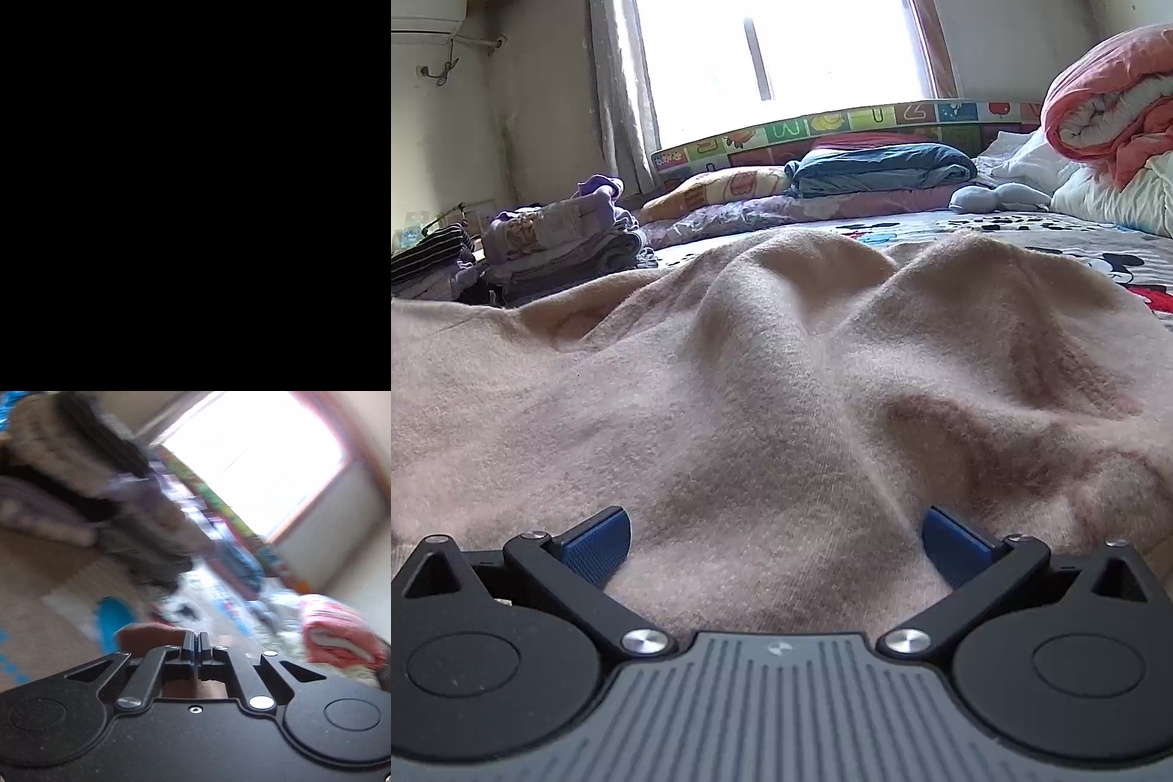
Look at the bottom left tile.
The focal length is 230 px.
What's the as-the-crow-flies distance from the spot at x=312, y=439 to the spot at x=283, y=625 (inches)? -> About 68.0in, straight-line.
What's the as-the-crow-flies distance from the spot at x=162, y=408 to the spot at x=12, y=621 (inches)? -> About 68.9in, straight-line.
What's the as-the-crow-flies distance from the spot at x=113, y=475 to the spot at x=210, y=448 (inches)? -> About 64.0in, straight-line.
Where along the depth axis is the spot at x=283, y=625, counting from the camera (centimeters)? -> About 136.7cm from the camera.
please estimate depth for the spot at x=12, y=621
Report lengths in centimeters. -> 15.6cm from the camera.
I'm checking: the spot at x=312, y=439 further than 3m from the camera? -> nope
